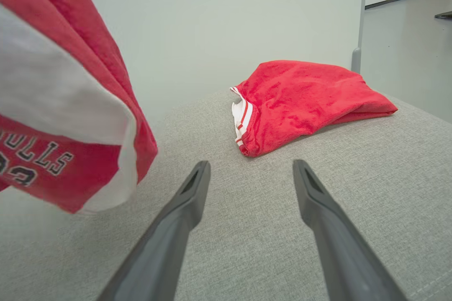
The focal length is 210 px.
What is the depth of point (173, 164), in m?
0.286
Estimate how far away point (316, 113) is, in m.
0.279
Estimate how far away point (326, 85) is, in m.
0.311
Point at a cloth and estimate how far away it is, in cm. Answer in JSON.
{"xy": [302, 96], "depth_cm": 30.2}
